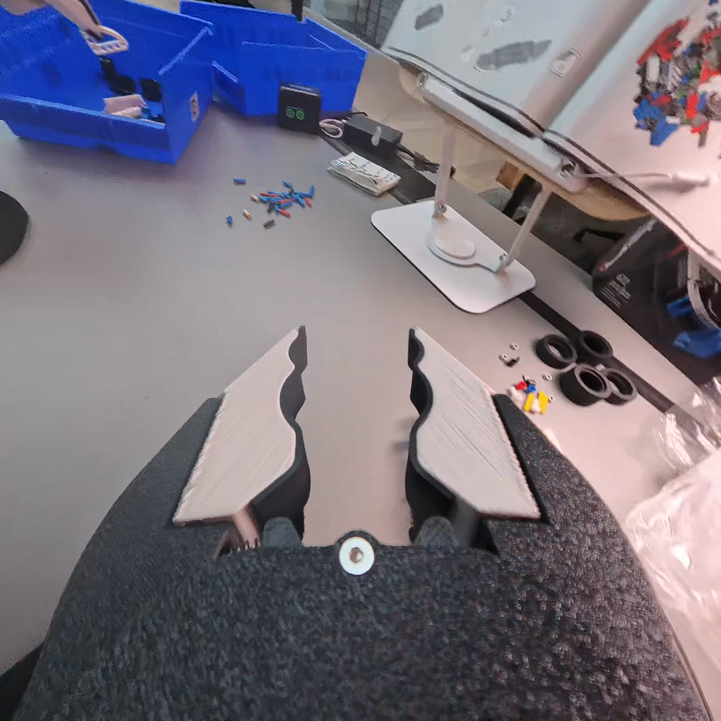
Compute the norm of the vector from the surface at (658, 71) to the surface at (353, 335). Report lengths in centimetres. 29.6
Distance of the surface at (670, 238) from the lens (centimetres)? 36.9
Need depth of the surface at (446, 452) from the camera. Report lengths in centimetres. 7.5
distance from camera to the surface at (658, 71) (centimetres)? 21.0
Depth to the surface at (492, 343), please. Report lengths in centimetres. 35.6
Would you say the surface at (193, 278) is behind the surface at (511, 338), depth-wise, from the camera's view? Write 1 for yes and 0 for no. 0
